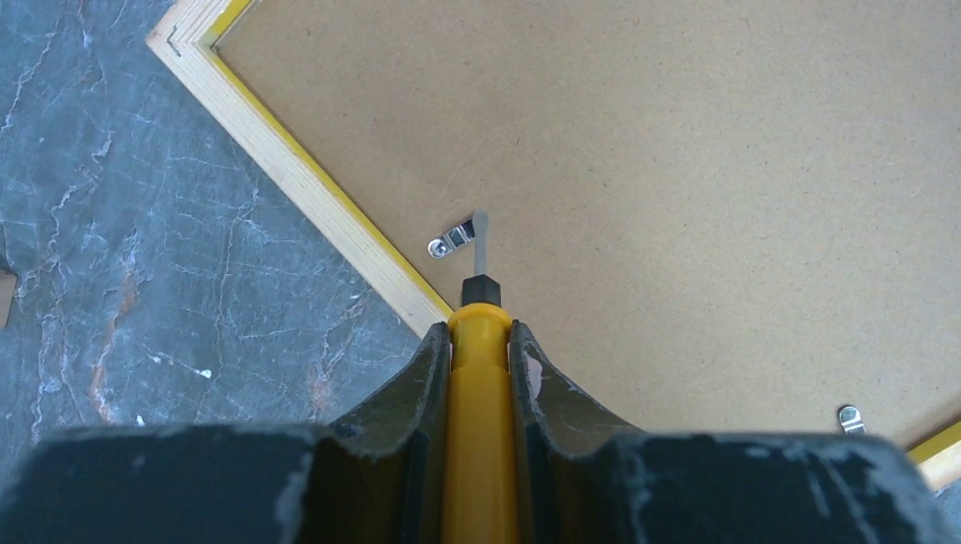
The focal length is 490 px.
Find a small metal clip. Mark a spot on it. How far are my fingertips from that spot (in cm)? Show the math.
Where the fingertips would meet: pixel (481, 334), depth ≈ 14.9 cm
Small metal clip: pixel (451, 240), depth ≈ 20.0 cm
Ahead = object depth − fingertip depth = 20.0 − 14.9 = 5.1 cm
Right of the fingertips ≈ -1.3 cm
Down from the fingertips ≈ -3.2 cm
Total distance = √(ahead² + right² + down²) = √(5.1² + (-1.3)² + (-3.2)²) = 6.2 cm
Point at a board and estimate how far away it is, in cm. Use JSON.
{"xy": [698, 150], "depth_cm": 18.4}
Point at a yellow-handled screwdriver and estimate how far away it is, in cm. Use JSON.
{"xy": [478, 516], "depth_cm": 8.6}
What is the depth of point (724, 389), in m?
0.205
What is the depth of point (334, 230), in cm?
20.5
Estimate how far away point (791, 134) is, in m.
0.180
